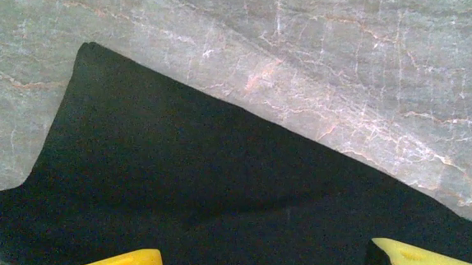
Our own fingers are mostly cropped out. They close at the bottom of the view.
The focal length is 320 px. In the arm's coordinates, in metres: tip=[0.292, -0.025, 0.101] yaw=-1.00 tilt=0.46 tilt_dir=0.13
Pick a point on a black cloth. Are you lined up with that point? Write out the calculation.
Black cloth: at (261, 218)
Going straight down, the gripper lands at: (232, 193)
Gap right in the picture: about 0.017 m
Gap up in the picture: about -0.014 m
Picture right, in the arm's axes = (cos(yaw), sin(yaw)) = (cos(-1.00), sin(-1.00)) = (0.540, -0.841)
Picture up, in the arm's axes = (-sin(yaw), cos(yaw)) = (0.841, 0.540)
Move = gap right * picture right + gap up * picture up = 0.017 * (0.540, -0.841) + (-0.014) * (0.841, 0.540) = (-0.003, -0.022) m
New position = tip + move = (0.292, -0.025) + (-0.003, -0.022) = (0.289, -0.047) m
Distance to move = sqrt((-0.003)^2 + (-0.022)^2) = 0.022 m
Lined up (within 0.02 m)? 0.022 >= 0.02, so no
